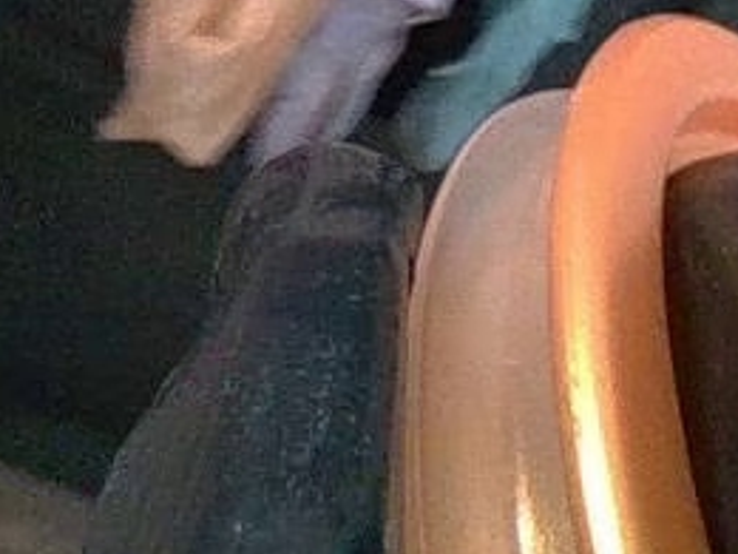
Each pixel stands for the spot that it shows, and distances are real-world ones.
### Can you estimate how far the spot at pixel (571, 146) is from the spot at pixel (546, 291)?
1.3cm

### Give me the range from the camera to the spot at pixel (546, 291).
8.2cm

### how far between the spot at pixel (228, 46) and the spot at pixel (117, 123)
7.7cm

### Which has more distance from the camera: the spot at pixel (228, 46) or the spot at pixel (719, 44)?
the spot at pixel (228, 46)

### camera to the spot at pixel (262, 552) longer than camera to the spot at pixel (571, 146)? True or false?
false

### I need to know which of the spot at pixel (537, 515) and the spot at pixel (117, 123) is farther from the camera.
the spot at pixel (117, 123)

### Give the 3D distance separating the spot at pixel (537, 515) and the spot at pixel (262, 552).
2.3cm

